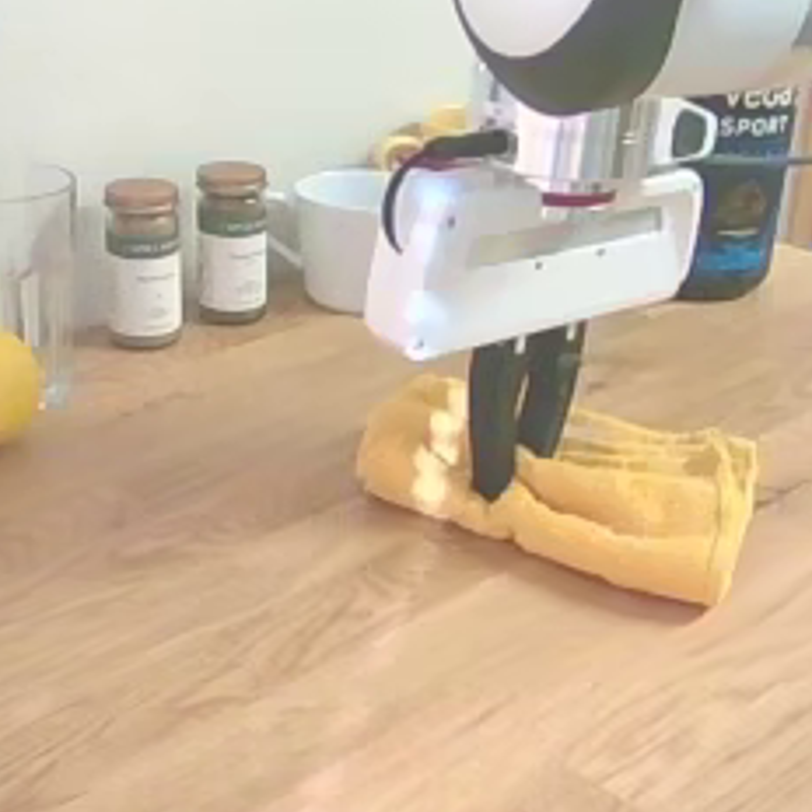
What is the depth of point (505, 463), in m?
0.69
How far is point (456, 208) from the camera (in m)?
0.59
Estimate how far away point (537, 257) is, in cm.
64.1
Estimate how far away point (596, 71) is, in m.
0.47
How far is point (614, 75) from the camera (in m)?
0.47
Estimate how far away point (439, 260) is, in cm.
59.8
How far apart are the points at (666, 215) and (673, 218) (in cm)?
0.6
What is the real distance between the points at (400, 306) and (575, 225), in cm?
10.7
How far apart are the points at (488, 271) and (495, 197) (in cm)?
3.4
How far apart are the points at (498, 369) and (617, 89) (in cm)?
21.2
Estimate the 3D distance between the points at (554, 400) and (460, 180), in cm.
14.5
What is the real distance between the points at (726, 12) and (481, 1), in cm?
8.7
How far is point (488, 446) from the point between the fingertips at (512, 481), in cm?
3.1
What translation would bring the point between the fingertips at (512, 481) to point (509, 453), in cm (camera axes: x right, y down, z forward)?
-0.5, -1.6, -2.8
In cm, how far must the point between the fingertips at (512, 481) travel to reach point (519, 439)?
3.5
